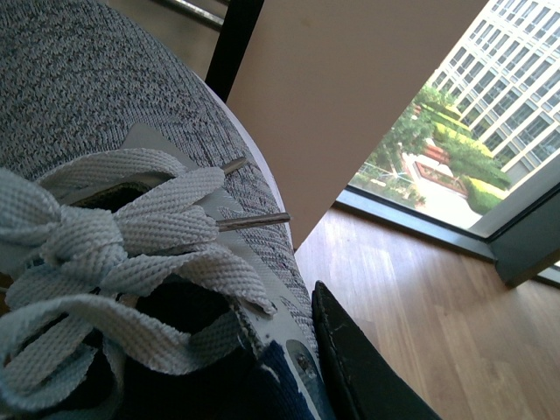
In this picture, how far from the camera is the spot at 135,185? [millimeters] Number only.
84
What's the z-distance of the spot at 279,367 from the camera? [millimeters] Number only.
65
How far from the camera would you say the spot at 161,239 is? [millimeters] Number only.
72
